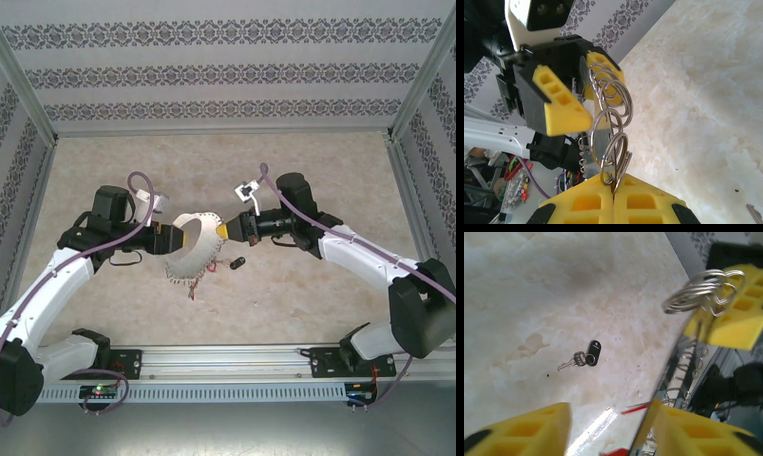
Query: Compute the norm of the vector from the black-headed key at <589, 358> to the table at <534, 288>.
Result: 14.3 cm
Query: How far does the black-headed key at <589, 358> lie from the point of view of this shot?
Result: 31.1 cm
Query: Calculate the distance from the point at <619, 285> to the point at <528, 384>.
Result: 28.2 cm
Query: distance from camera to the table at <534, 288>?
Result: 28.9 cm
